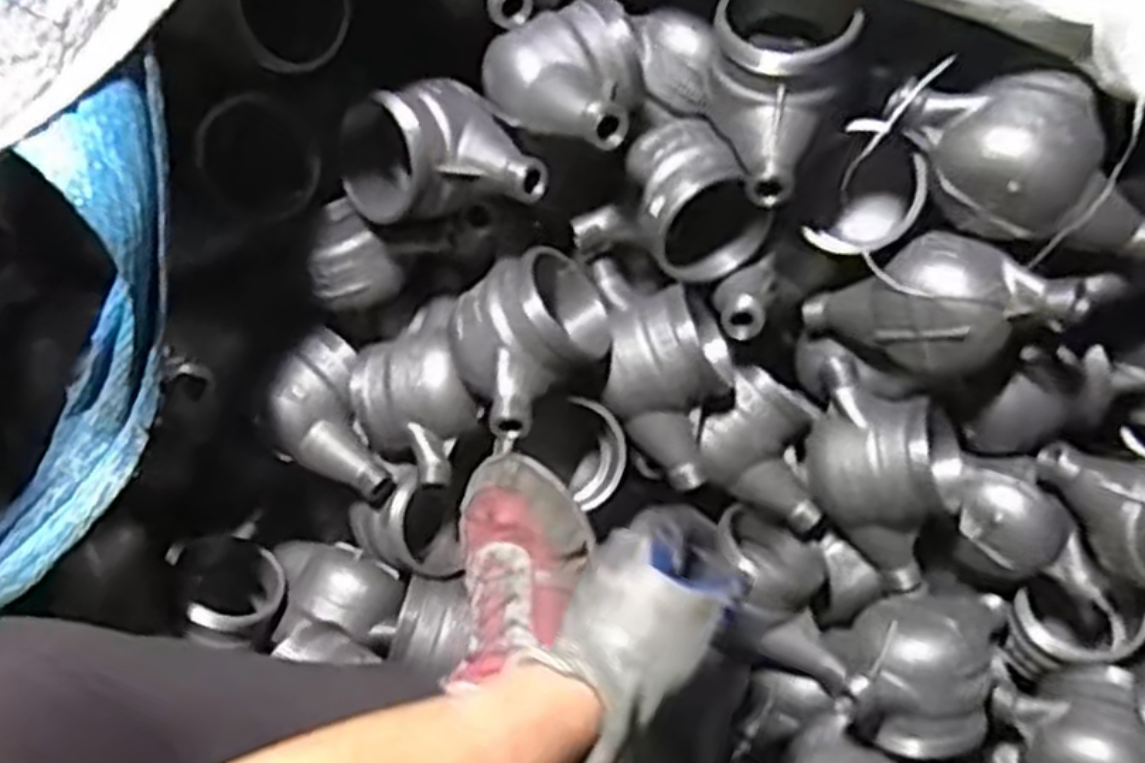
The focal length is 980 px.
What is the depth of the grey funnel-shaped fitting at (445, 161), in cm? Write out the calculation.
Endpoints: (339, 170), (547, 170)
True size ~ 12.8 cm
Apparent size = 547 - 339 = 208 px
Distance from the camera = focal length * true size / apparent size = 980 * 12.8 / 208 = 60.3 cm
